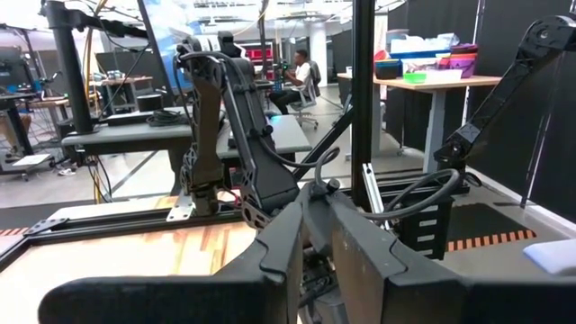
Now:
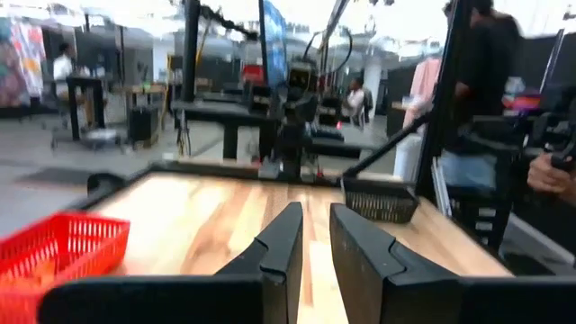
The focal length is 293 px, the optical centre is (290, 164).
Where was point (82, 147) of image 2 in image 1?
[11, 176]
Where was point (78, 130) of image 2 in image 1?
[1, 160]
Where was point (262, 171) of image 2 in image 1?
[173, 213]
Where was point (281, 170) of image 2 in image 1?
[194, 209]
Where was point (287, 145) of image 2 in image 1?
[191, 181]
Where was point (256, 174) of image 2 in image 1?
[164, 218]
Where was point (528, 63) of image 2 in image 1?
[460, 13]
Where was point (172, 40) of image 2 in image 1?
hidden
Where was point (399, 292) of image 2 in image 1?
on the gripper
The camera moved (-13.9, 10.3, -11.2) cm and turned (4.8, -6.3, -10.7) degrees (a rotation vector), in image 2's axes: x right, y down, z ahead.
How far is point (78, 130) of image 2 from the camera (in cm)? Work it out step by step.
Same point in image 1: (1, 160)
Lens distortion: small
Corrected for the turn = (1, 160) rotated by (-4.8, 6.3, 10.7) degrees = (62, 138)
Parallax in x = 62 - 78 = -16 px
Pixels from centre = 62 - 290 = -228 px
Depth = (focal length * move right - pixels from centre * move ahead) / parallax = (293 * (-13.9) - (-228) * (-11.2)) / (-16) = (-4072.7 - 2553.6) / (-16) = -6626.3 / (-16) = 414.1 cm
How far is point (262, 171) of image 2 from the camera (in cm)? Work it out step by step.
Same point in image 1: (173, 213)
Lens distortion: small
Corrected for the turn = (173, 213) rotated by (-4.8, 6.3, 10.7) degrees = (198, 217)
Parallax in x = 198 - 262 = -64 px
Pixels from centre = 198 - 290 = -92 px
Depth = (focal length * move right - pixels from centre * move ahead) / parallax = (293 * (-13.9) - (-92) * (-11.2)) / (-64) = (-4072.7 - 1030.4) / (-64) = -5103.1 / (-64) = 79.7 cm
